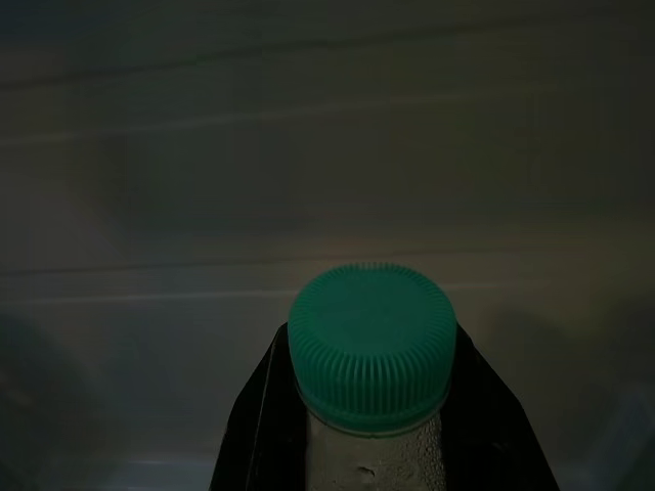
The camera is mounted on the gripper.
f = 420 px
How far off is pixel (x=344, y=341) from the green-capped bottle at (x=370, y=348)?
0.4 cm

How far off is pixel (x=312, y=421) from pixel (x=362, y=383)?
1.5 cm

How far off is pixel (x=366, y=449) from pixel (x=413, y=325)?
2.2 cm

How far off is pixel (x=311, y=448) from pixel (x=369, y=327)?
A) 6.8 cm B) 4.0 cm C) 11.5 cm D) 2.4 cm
D

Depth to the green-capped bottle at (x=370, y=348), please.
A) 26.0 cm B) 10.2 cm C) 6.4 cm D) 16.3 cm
C

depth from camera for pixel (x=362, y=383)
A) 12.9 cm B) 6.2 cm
B

